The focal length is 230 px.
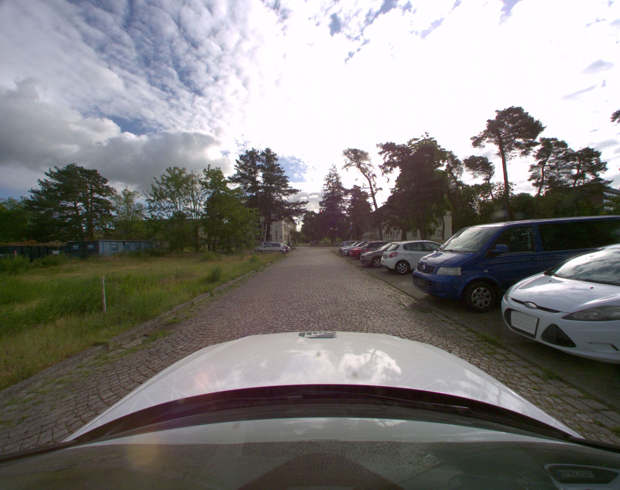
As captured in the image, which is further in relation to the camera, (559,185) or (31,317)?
(559,185)

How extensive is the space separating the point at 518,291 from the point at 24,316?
838cm

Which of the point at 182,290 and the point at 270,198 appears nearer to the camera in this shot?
the point at 182,290

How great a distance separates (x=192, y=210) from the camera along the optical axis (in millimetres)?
24387

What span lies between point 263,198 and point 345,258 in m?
35.7

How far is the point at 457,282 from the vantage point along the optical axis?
16.5 ft

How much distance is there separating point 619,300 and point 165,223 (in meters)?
28.9

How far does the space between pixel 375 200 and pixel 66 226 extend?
5963 centimetres

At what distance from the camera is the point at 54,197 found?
44.8 meters

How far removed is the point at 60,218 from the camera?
47.2m

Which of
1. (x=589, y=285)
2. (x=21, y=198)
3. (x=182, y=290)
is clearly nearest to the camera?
(x=589, y=285)

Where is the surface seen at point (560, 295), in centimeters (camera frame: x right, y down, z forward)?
(328, 68, 309)

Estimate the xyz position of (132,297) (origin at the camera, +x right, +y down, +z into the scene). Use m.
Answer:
(-4.34, 1.26, 5.55)

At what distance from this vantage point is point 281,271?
12194 mm

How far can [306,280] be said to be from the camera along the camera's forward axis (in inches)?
357

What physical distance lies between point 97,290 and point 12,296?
296 cm

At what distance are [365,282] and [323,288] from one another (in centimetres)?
194

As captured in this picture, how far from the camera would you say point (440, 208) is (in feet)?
128

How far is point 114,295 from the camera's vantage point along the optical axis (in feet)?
17.3

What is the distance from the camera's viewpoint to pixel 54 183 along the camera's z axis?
44780 millimetres

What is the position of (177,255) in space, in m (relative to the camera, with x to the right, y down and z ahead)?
(-12.94, 1.11, 21.87)

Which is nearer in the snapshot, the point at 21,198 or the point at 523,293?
the point at 523,293

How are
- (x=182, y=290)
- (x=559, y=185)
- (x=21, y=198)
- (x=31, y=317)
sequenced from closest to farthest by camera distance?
(x=31, y=317)
(x=182, y=290)
(x=559, y=185)
(x=21, y=198)
